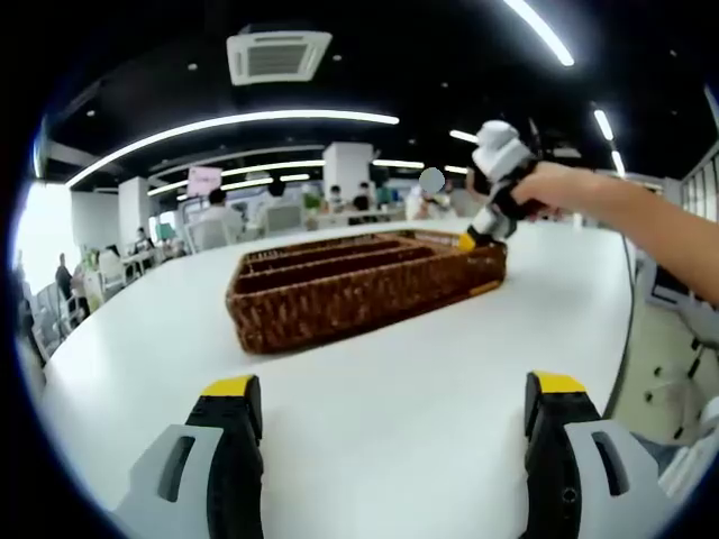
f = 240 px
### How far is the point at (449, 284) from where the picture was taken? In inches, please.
Maybe 10 in.

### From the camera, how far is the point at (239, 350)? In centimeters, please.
Roughly 18 cm.

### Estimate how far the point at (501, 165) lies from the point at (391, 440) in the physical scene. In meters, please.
About 0.29 m apart.

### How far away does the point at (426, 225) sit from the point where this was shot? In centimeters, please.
Roughly 110 cm from the viewpoint.

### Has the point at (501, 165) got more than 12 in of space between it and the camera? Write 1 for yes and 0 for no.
0

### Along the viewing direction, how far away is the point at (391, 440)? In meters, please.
Depth: 0.10 m.

